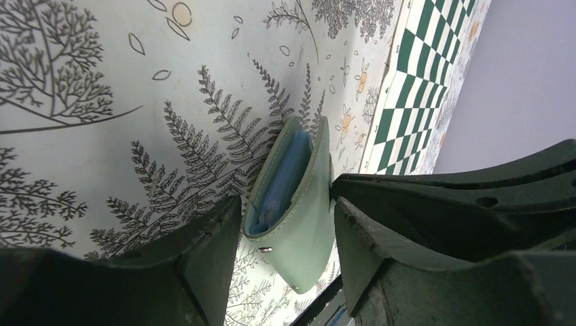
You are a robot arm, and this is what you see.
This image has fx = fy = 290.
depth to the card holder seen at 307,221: 15.8 cm
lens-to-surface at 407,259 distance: 7.2 cm
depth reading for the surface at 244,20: 11.9 cm
